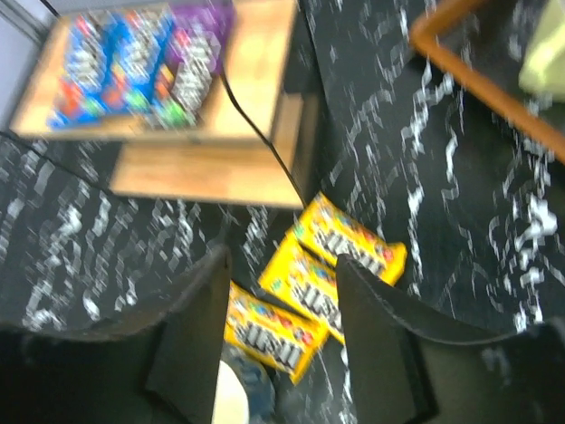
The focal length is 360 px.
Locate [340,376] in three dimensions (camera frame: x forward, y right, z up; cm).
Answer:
(36.6, 6.1, -17.1)

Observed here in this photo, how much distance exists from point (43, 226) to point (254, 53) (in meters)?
0.442

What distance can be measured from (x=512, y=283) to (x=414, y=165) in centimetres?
16.1

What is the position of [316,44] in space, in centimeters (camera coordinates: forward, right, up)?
(51.1, 4.9, 24.1)

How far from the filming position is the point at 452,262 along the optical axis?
37.2 centimetres

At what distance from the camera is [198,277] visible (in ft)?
0.346

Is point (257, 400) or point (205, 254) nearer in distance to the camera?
point (257, 400)

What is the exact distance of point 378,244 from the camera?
1.238 feet

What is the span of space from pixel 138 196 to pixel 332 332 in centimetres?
33.1

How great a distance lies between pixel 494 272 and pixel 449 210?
78 mm

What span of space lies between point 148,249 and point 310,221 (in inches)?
8.97

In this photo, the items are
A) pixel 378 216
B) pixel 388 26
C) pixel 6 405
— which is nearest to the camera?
pixel 6 405

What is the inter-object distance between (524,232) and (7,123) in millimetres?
823

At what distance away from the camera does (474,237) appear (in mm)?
373

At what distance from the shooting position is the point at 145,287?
0.460 meters

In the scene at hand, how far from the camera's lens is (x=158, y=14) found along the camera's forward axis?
1.099ft

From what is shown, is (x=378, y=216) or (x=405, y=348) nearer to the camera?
(x=405, y=348)

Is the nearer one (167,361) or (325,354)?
(167,361)

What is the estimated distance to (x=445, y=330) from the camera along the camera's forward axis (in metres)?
0.068

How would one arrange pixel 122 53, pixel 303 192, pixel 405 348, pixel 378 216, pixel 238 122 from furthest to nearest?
pixel 303 192 > pixel 378 216 > pixel 122 53 > pixel 238 122 > pixel 405 348

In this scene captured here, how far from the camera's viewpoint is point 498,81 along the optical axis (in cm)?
42.0

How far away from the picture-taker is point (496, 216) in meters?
0.374

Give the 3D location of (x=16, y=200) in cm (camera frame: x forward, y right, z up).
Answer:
(57.3, -43.3, 1.8)
